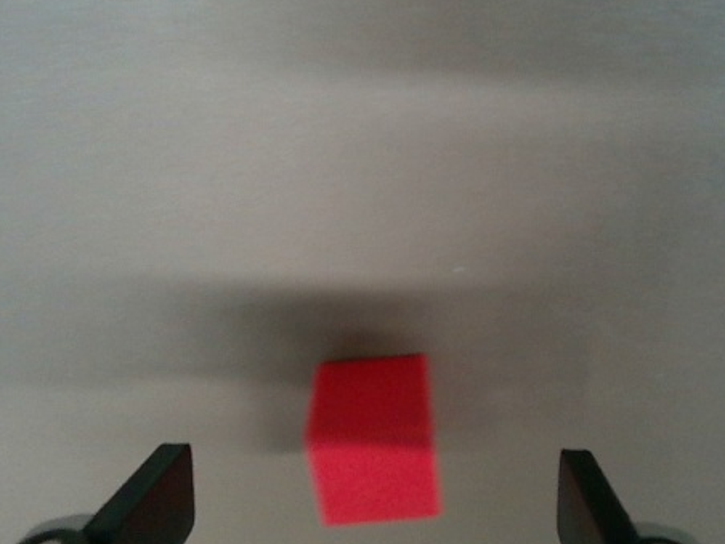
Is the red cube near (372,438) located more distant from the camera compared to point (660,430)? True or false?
False.
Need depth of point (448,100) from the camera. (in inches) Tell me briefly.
Seen from the camera, point (448,100) lies at a depth of 6 inches.
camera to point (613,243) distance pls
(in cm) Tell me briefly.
The distance from the camera to point (613,243) is 17 centimetres.
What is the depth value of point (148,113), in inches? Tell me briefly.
In this image, the depth of point (148,113) is roughly 6 inches.
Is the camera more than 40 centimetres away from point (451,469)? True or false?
False.
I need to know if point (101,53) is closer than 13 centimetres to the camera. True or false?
False.
